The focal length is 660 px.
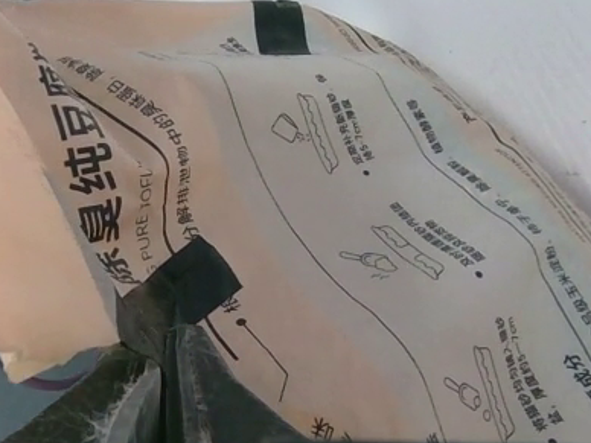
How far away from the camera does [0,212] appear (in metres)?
0.12

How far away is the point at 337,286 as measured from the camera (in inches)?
6.71

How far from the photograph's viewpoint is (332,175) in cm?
18.9

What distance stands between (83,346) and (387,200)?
0.10 m

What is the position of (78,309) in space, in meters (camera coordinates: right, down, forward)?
(-0.040, 0.016, 0.117)

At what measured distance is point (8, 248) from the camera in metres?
0.12

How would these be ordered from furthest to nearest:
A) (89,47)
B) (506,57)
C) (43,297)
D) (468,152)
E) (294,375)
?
(506,57) > (468,152) > (89,47) > (294,375) > (43,297)

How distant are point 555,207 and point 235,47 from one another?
11.3 cm

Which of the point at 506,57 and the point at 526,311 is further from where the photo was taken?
the point at 506,57

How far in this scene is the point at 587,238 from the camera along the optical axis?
0.22 m

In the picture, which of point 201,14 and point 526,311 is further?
point 201,14

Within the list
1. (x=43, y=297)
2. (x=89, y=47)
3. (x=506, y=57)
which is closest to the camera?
(x=43, y=297)

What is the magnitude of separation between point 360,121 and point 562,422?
0.325 feet

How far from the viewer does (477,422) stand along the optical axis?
17.3cm

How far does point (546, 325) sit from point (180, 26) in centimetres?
14.6

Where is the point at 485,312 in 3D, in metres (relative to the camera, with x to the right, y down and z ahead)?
(0.049, 0.025, 0.186)

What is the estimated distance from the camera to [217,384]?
0.10m

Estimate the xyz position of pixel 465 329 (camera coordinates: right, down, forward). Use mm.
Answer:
(43, 28, 181)

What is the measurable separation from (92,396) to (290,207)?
9.5 cm

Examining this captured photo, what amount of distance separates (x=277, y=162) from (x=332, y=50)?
0.07m

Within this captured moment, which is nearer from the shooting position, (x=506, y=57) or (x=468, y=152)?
(x=468, y=152)

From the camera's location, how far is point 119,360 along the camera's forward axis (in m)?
0.11

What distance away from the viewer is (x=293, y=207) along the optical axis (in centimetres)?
17.7
